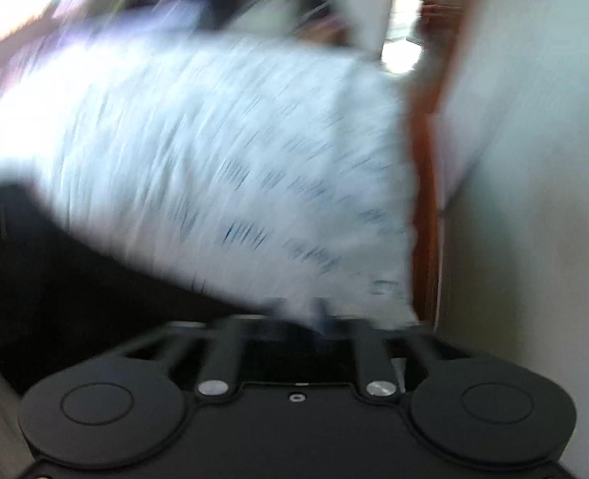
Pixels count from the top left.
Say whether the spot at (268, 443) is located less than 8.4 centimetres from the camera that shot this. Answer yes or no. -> yes
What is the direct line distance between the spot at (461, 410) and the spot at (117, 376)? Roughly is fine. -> About 8 centimetres apart.
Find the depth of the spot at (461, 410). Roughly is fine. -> About 4 centimetres from the camera.
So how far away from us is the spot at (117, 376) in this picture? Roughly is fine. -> I'd say 5 centimetres.
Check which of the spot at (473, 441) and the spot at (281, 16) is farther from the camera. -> Farther: the spot at (281, 16)
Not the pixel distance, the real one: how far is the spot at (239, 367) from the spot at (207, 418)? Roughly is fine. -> Looks like 2 centimetres.
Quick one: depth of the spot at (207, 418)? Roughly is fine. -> 5 centimetres.
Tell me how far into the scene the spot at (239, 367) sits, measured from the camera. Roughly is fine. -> The spot at (239, 367) sits about 7 centimetres away.
